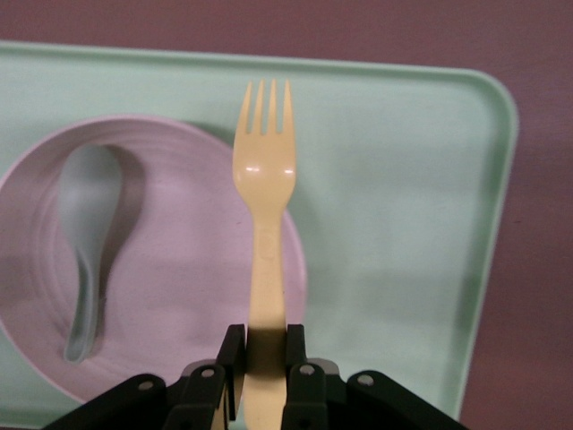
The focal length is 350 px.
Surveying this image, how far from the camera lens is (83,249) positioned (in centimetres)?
20.6

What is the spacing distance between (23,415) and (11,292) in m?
0.12

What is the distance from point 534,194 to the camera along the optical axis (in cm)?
21.7

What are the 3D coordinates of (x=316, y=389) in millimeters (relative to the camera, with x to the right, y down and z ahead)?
(8, 53, 106)

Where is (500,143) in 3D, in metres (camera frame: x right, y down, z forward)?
(0.126, -0.043, 0.204)

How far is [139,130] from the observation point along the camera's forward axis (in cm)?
19.4

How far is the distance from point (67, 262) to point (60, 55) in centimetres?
12.7

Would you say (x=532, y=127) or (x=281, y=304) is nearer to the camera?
(x=281, y=304)

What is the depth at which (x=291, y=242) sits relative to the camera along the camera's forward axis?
0.688 ft

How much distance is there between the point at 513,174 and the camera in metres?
0.21

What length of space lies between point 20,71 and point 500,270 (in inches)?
12.98

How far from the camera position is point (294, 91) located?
205 millimetres

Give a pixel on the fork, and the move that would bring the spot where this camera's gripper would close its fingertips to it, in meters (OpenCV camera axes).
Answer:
[263,225], offset (0.000, -0.056, -0.017)

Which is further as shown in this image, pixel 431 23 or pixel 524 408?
pixel 524 408

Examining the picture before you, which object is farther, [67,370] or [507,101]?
[67,370]

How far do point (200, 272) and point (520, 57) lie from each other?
234 millimetres

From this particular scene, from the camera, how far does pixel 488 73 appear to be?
7.95 inches

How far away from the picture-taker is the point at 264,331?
0.15 metres
